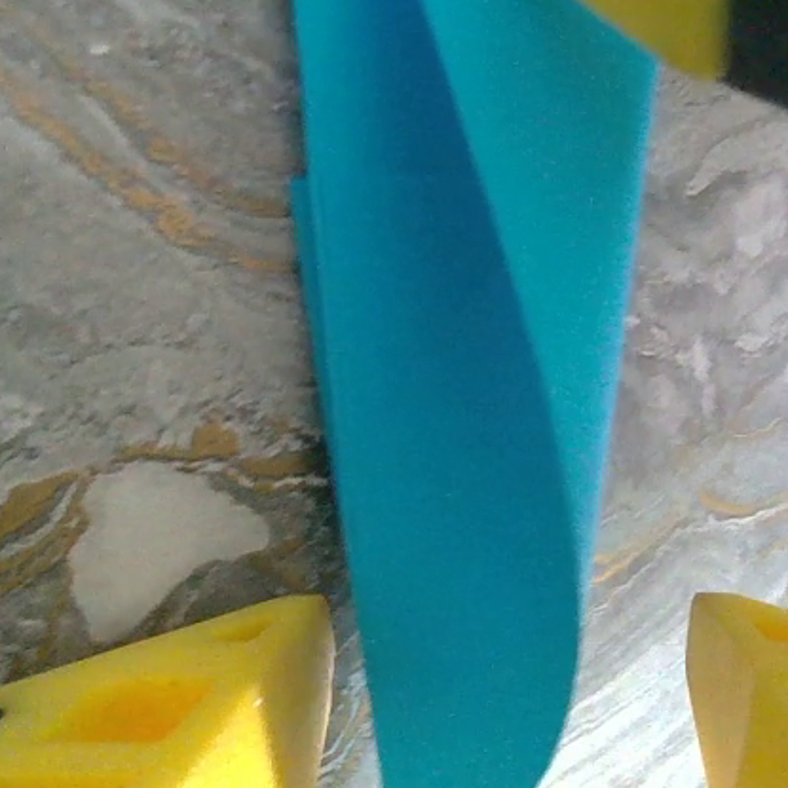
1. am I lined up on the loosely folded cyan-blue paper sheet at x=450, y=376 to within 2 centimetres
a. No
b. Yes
a
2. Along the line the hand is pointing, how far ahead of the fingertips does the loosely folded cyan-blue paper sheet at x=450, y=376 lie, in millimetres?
12 millimetres
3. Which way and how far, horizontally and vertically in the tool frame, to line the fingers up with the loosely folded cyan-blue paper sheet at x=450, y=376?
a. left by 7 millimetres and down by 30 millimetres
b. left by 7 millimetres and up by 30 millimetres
b
